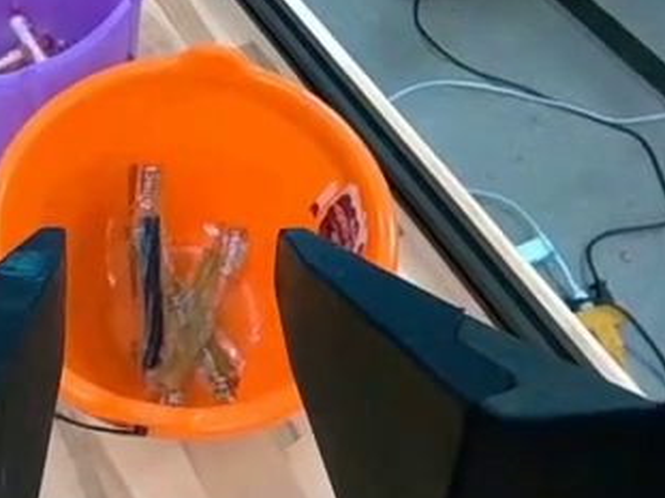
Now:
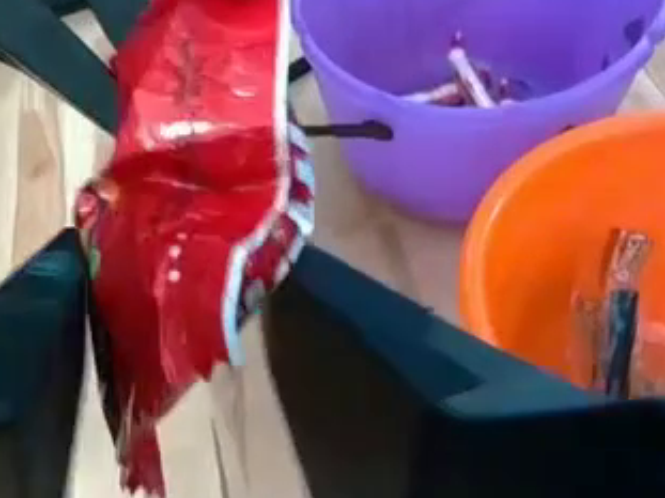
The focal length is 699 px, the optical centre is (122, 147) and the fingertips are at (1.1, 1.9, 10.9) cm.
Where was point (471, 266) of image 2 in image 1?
out of view
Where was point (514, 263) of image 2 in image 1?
[46, 210]
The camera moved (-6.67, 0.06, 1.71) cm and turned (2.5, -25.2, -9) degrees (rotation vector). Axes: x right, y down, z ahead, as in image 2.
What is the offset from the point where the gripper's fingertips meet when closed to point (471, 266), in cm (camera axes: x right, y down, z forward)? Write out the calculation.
In image 1: out of view, so can't triangulate
Depth by eye ≈ 26.5 cm
Right of the camera ≈ 13.4 cm
Down from the camera ≈ 4.6 cm
Offset = (right, down, depth) − fingertips = (13.4, 4.6, 26.5) − (1.1, 1.9, 10.9) = (12.3, 2.7, 15.6) cm
Would closing now pinch that exact spot? no
